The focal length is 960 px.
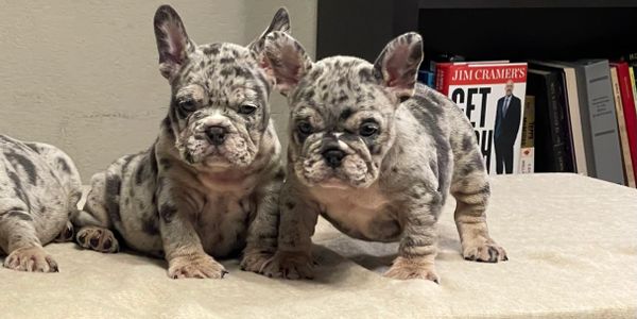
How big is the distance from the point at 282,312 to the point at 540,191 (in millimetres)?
1399

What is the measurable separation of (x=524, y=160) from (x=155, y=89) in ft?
4.22

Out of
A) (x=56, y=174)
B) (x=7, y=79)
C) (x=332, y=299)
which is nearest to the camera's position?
(x=332, y=299)

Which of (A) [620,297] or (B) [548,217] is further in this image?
(B) [548,217]

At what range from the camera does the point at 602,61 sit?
3.37 meters

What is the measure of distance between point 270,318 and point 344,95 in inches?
17.6

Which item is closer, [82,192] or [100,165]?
[82,192]

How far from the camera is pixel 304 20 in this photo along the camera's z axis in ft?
10.4

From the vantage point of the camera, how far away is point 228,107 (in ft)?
6.33

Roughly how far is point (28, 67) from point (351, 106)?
5.06ft

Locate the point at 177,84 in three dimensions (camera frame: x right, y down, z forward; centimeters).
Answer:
(-29, -15, 196)

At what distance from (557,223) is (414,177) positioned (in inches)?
28.5

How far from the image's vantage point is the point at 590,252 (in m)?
2.18

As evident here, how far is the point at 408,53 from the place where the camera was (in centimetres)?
188

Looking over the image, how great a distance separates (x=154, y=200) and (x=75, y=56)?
1118mm

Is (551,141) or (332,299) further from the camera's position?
(551,141)

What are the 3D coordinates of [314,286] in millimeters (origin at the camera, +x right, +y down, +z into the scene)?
(-7, 251, 1901)

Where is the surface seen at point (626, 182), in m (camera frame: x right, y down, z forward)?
(1.11, 0.08, 3.46)

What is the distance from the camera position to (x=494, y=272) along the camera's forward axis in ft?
6.58

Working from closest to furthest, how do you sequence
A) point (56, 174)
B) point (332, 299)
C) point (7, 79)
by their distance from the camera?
1. point (332, 299)
2. point (56, 174)
3. point (7, 79)

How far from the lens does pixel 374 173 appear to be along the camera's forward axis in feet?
5.97

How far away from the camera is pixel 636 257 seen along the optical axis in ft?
7.11

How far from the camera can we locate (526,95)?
11.0ft
